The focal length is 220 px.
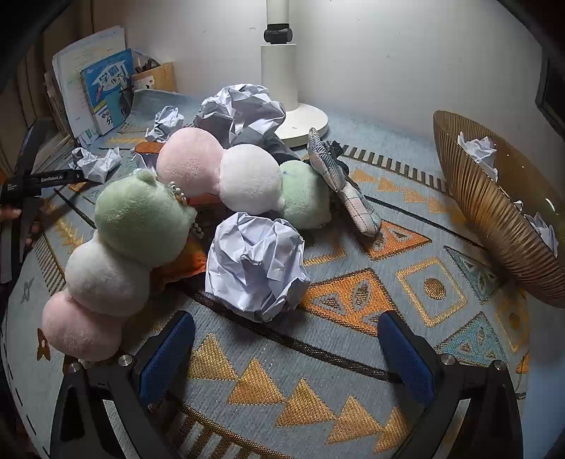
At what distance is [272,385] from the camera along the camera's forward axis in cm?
9.4

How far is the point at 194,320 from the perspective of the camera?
116 mm

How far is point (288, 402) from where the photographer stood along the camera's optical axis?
8.8cm

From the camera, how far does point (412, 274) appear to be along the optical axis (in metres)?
0.131

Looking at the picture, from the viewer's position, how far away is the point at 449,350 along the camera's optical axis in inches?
3.80

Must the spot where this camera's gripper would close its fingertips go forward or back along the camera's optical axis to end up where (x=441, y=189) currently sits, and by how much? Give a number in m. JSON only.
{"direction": "forward", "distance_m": 0.059}

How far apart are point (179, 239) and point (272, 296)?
0.179ft

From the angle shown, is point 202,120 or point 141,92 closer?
point 202,120

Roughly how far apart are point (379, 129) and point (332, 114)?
79 millimetres

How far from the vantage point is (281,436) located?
7.6 cm

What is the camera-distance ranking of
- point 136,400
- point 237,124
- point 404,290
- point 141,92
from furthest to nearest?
point 141,92, point 237,124, point 404,290, point 136,400

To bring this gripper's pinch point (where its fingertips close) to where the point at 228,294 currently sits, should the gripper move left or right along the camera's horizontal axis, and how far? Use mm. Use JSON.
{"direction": "left", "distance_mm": 25}

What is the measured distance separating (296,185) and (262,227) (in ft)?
0.142

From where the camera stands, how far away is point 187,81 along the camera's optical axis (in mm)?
347

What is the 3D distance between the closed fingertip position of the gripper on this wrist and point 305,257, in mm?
35

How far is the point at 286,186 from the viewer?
0.430ft

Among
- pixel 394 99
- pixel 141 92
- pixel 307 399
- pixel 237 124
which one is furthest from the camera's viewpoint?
pixel 141 92

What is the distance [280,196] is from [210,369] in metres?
0.106

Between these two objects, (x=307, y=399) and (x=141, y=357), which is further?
(x=307, y=399)

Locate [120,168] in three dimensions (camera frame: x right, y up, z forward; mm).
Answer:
(-221, 108, 223)

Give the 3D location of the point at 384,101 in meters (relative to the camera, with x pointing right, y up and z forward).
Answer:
(0.148, 0.218, 0.248)

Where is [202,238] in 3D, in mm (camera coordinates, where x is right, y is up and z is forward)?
(-53, 7, 137)

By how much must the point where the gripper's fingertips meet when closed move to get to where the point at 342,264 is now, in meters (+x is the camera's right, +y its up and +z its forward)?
(0.036, 0.027, 0.008)

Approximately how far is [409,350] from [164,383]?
0.332 ft

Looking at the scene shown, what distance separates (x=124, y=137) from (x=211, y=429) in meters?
0.458

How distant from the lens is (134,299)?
0.092 m
